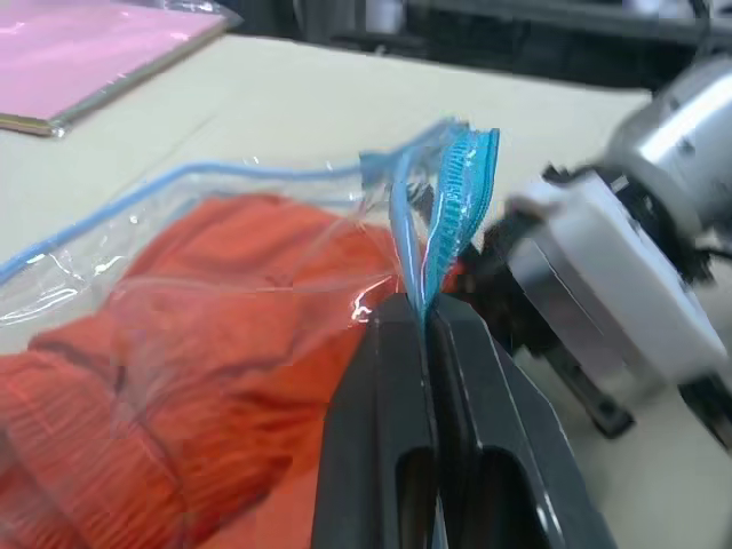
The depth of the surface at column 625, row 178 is 15.0 centimeters.
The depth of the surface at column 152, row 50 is 46.7 centimeters.
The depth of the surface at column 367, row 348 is 7.5 centimeters.
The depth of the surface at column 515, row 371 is 6.8 centimeters.
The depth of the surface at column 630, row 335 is 10.6 centimeters.
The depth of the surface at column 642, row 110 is 16.9 centimeters.
